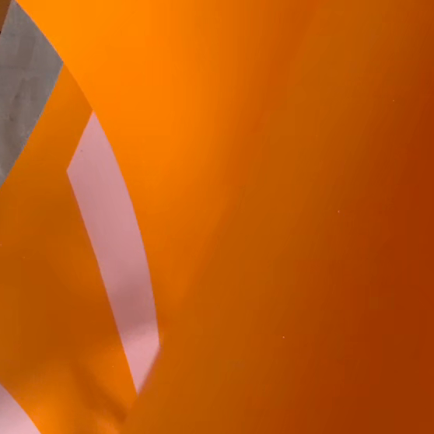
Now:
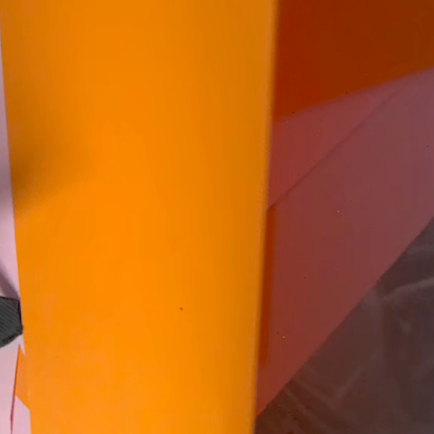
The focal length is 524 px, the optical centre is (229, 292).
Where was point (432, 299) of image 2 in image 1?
out of view
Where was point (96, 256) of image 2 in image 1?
out of view
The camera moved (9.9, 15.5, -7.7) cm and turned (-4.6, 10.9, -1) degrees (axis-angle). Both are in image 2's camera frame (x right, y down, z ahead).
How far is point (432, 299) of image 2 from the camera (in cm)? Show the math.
Same point in image 1: out of view, so can't triangulate
Estimated depth ≈ 10.8 cm
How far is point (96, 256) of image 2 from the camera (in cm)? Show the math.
Same point in image 1: out of view, so can't triangulate
Estimated depth ≈ 18.6 cm
